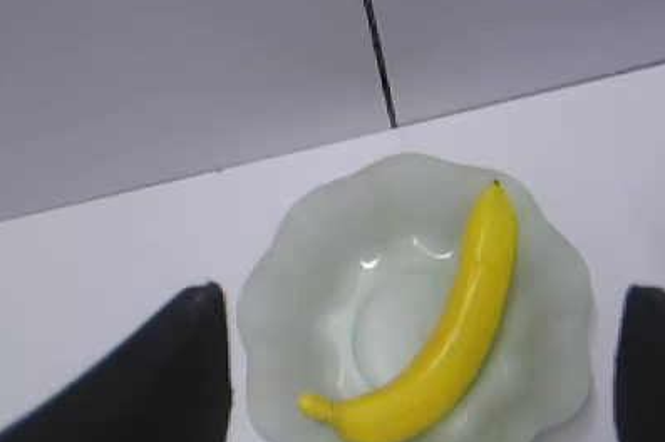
How do I get my jaws over to the plate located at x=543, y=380? Need all three directions. 81 mm to the right, then 251 mm down, then 308 mm forward.
fingertips—the banana distance? 408 mm.
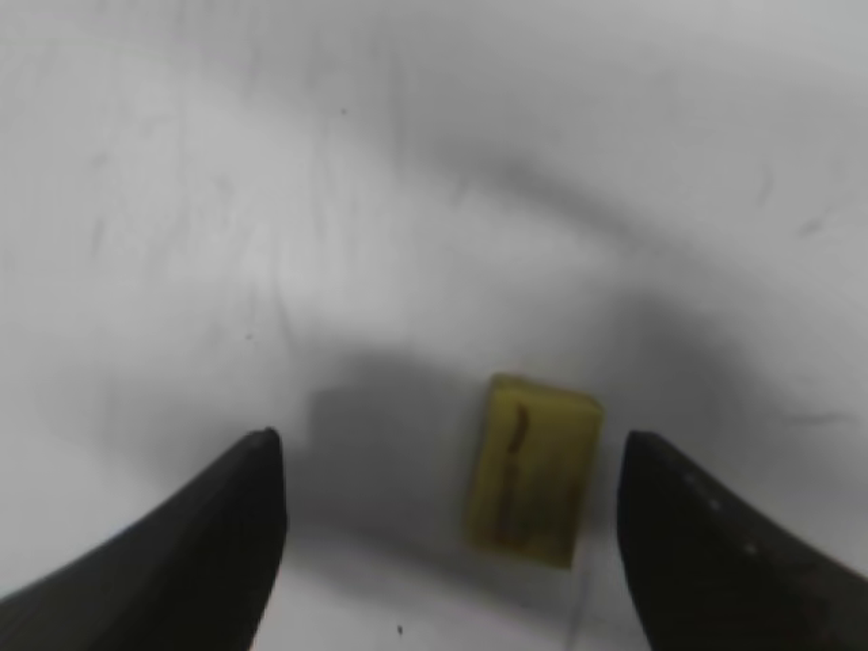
fingertips—the eraser distance? 19 mm.
